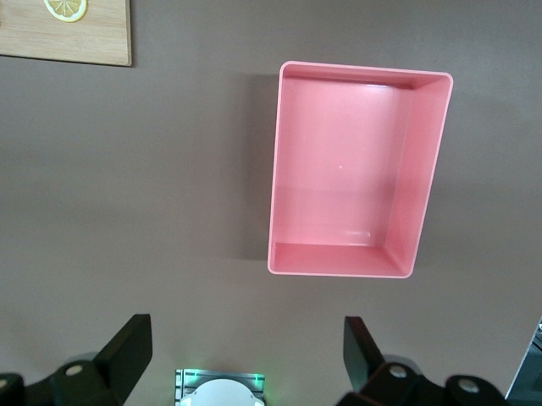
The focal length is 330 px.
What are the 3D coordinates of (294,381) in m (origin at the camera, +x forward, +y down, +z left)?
(0.730, 0.398, -0.047)

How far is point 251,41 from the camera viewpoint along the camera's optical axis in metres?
0.514

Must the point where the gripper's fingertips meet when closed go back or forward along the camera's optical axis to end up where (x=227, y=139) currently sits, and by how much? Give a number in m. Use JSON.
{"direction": "forward", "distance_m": 0.396}

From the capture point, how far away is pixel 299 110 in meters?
0.548

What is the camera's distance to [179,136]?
0.556 m

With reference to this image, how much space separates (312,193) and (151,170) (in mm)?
287

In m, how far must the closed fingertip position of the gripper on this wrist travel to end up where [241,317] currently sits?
0.540

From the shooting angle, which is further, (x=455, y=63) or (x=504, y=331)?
(x=504, y=331)

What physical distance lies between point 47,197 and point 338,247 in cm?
53.8

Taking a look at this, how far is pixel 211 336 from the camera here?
26.94 inches

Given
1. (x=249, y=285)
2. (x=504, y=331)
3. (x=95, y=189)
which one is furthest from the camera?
(x=504, y=331)

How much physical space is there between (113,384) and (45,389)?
0.83 inches

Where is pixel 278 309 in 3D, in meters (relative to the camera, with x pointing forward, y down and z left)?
(0.668, 0.214, -0.010)

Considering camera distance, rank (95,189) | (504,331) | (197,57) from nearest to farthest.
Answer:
(197,57)
(95,189)
(504,331)

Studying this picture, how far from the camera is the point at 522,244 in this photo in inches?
25.15

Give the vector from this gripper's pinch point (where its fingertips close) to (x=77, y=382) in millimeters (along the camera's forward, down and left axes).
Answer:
(-65, -5, 49)

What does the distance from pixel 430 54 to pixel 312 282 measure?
1.492 ft

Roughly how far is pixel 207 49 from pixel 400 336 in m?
0.675

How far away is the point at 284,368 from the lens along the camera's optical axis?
717 millimetres

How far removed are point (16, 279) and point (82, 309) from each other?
5.26 inches

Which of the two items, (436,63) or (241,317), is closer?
(436,63)

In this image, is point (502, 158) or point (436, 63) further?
point (502, 158)

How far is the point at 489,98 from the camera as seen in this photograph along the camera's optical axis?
1.810 feet

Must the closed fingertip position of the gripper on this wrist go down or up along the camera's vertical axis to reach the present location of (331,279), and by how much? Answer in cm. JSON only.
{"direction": "down", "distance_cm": 9.0}

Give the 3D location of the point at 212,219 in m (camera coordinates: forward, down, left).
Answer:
(0.604, 0.028, 0.111)

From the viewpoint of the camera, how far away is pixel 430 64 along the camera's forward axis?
533mm

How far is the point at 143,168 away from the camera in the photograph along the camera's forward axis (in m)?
0.571
